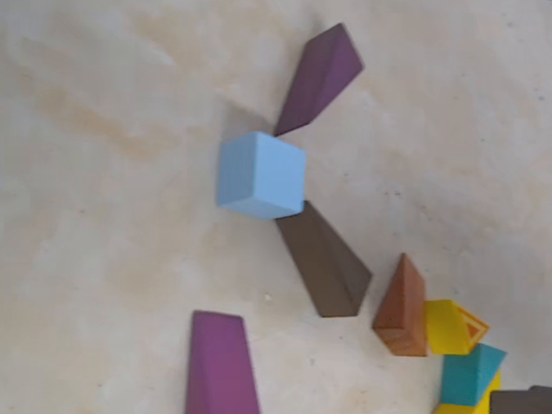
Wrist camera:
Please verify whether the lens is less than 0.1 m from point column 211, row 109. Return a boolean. False
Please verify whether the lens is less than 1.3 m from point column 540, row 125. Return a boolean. True
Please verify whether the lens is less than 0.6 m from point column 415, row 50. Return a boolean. True
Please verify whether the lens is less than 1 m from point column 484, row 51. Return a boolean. True
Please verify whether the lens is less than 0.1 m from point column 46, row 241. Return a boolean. False
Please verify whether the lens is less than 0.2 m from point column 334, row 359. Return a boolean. False
